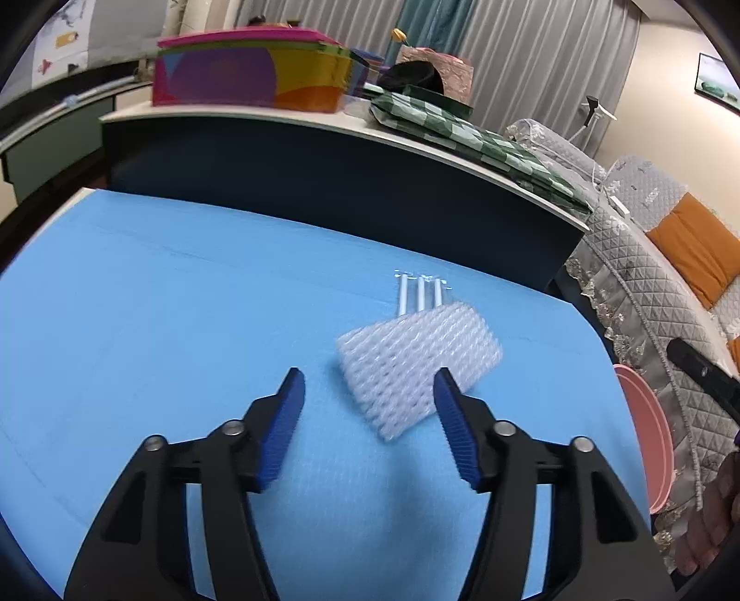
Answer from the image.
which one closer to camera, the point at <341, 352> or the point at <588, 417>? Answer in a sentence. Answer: Pretty sure it's the point at <341, 352>.
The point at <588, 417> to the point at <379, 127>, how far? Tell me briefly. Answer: Somewhere around 33.0 centimeters.
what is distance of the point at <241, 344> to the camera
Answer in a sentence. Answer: I'd say 16.0 centimeters.
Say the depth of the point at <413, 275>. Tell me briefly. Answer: Depth: 24.7 centimeters.
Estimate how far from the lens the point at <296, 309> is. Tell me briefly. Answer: Roughly 19.1 centimeters.
